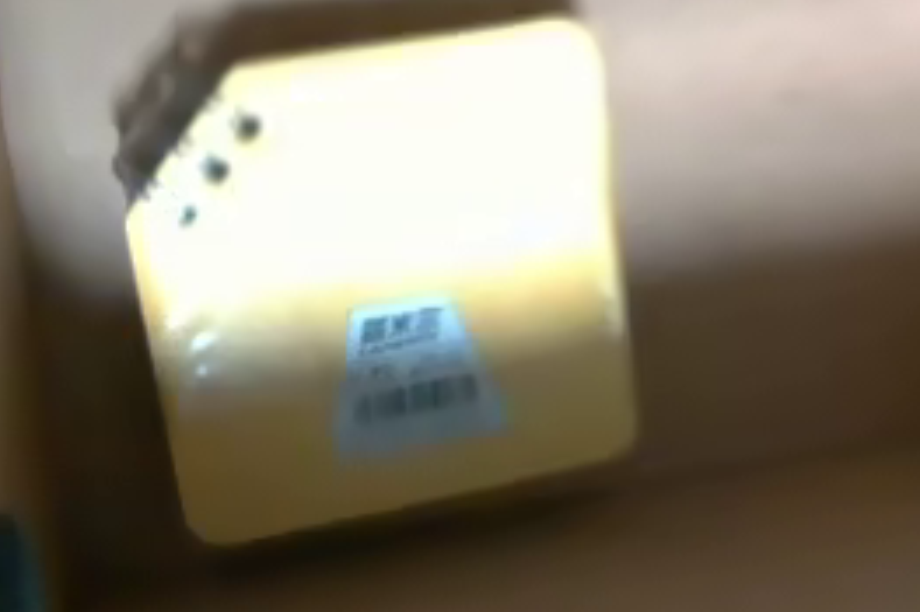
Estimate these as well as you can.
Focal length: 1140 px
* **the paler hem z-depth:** Can't see any paler hem.
